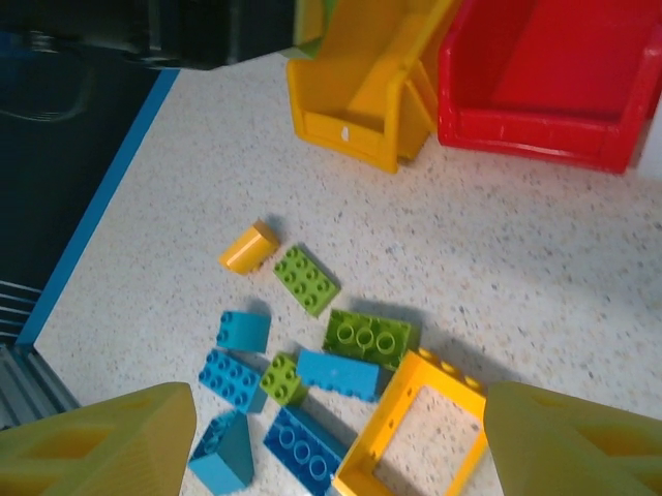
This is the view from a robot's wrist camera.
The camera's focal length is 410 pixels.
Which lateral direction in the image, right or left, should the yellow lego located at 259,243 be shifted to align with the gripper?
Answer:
right
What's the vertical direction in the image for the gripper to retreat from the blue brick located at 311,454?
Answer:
up
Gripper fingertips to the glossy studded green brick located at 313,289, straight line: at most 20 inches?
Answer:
yes
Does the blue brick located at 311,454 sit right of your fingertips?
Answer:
no
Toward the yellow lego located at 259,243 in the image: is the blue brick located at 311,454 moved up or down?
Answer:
up
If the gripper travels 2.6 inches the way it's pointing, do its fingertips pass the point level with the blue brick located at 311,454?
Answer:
no
